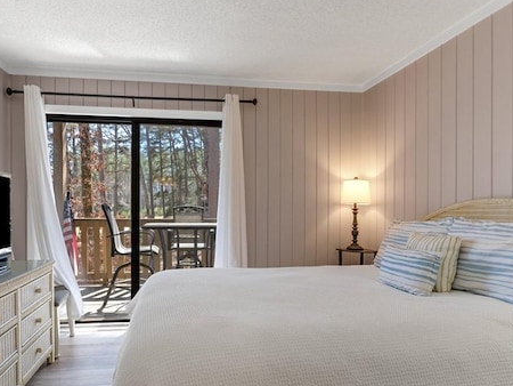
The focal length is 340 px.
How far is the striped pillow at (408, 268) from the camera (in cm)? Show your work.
Opposite edges: (376, 265), (437, 275)
True size ~ 34.3 cm
Size in the image = sqrt((437 - 376)**2 + (275 - 265)**2) = 62 px
Distance from the camera = focal length * true size / size in the image = 340 * 34.3 / 62 = 188.1 cm
